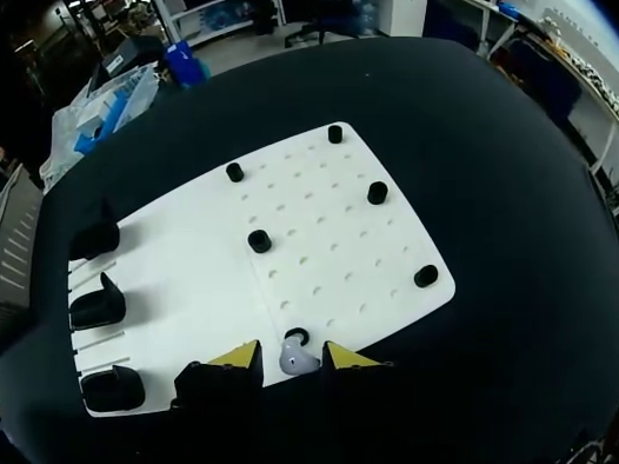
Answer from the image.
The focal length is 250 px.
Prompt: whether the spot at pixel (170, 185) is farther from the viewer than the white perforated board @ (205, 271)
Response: yes

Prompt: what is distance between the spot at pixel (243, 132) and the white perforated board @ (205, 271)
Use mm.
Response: 134 millimetres

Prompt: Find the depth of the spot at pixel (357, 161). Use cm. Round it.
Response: 17 centimetres

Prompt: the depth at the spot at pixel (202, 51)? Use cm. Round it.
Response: 205 centimetres

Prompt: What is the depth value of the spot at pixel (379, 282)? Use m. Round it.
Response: 0.14 metres

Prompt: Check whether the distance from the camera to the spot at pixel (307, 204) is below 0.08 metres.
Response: no

